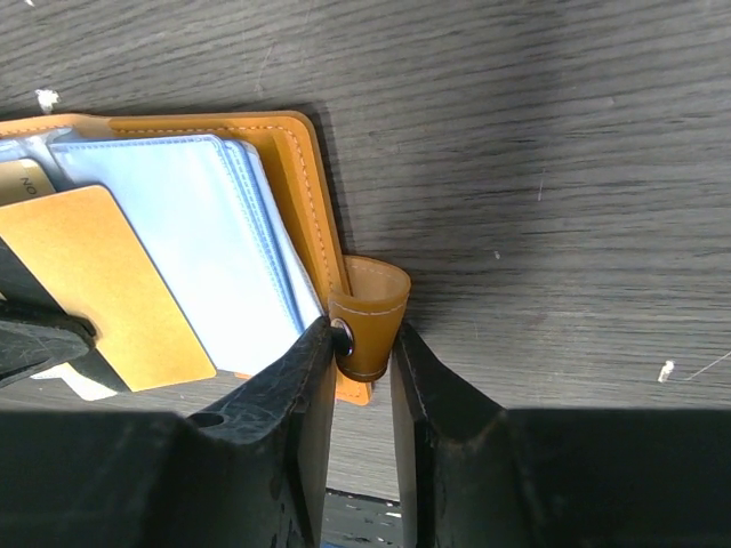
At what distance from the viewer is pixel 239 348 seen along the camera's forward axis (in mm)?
169

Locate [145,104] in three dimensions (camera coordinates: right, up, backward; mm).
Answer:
(-59, 45, -132)

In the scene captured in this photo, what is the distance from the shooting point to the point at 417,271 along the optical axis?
135mm

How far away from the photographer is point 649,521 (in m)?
0.030

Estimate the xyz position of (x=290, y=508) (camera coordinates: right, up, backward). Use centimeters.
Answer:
(-1.0, -3.3, -6.9)

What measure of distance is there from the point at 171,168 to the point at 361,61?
5.6 cm

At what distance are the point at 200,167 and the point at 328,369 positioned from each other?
5.9 cm

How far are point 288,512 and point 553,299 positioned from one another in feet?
0.283

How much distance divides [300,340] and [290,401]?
0.037m

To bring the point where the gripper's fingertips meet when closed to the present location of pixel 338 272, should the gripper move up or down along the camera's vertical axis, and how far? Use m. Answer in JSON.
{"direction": "up", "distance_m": 0.018}

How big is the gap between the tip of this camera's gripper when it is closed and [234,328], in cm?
4.3

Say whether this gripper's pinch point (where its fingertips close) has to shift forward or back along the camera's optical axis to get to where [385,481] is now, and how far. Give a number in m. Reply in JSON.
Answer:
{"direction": "forward", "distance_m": 0.065}

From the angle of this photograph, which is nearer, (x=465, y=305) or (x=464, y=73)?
(x=464, y=73)

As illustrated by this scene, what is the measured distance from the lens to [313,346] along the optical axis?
0.384 feet

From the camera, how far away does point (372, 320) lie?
12.1 centimetres

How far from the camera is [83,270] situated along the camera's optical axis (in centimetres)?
15.4

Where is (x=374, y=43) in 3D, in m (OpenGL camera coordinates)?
(0.002, 0.048, -0.102)

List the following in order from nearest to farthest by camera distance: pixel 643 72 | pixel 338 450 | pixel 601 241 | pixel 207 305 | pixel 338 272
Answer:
1. pixel 643 72
2. pixel 601 241
3. pixel 338 272
4. pixel 207 305
5. pixel 338 450

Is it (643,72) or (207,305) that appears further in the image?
(207,305)

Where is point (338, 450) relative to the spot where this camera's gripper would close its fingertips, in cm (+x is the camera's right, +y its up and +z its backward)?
(-1.1, -5.8, -6.2)

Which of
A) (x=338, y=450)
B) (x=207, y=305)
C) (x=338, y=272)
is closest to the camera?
(x=338, y=272)

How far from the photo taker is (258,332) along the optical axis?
159 mm

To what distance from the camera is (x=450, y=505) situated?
2.18 inches

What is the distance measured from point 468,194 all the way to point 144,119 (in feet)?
0.284

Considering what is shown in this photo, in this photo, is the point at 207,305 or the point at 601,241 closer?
the point at 601,241

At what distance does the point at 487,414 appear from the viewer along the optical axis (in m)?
0.078

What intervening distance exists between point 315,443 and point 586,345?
0.254 ft
